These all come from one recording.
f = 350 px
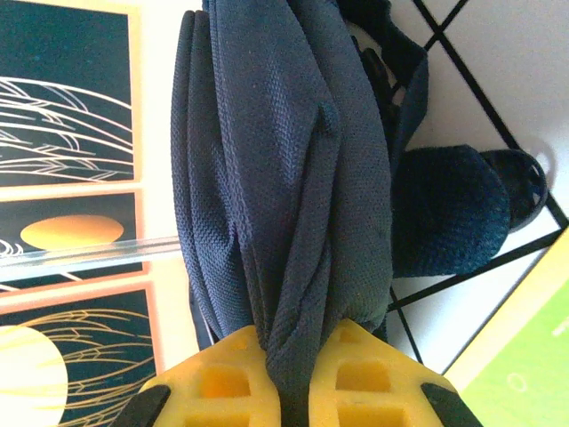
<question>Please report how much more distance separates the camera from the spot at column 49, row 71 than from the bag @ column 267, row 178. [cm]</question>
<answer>approximately 30.3 cm</answer>
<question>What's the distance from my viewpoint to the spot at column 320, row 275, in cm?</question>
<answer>approximately 7.2 cm</answer>
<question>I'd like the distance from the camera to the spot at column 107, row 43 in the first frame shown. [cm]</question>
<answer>approximately 36.6 cm</answer>
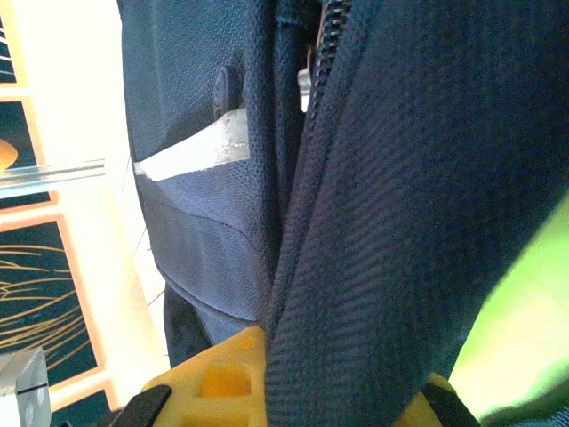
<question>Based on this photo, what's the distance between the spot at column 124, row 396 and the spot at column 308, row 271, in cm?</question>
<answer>approximately 74.8 cm</answer>
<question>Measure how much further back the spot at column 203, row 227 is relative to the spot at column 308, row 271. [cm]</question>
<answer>approximately 7.1 cm</answer>
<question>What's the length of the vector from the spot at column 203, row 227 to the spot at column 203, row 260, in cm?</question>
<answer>approximately 1.6 cm</answer>
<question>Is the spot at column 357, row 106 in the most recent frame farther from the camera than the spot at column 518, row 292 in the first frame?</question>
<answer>no</answer>
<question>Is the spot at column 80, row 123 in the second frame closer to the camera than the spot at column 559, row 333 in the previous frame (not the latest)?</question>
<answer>no</answer>
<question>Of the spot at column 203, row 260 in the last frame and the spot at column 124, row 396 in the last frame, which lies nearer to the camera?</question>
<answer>the spot at column 203, row 260 in the last frame</answer>
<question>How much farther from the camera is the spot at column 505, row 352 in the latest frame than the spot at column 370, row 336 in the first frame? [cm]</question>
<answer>4.5 cm</answer>
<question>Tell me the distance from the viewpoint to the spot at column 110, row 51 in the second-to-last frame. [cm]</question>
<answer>approximately 37.5 cm</answer>
